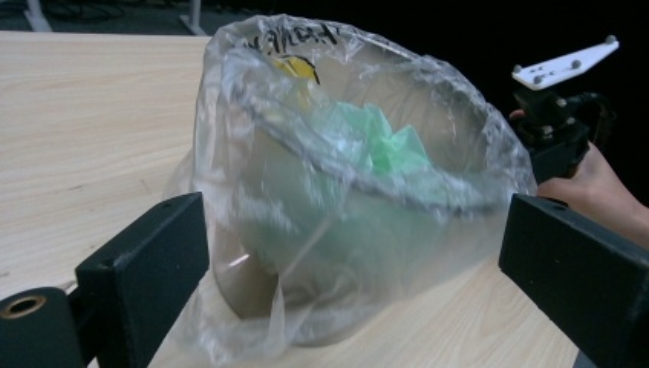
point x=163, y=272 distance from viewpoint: 3 inches
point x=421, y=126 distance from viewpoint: 9 inches
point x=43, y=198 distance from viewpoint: 9 inches
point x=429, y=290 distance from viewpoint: 12 inches
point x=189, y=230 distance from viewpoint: 3 inches
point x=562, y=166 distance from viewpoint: 12 inches
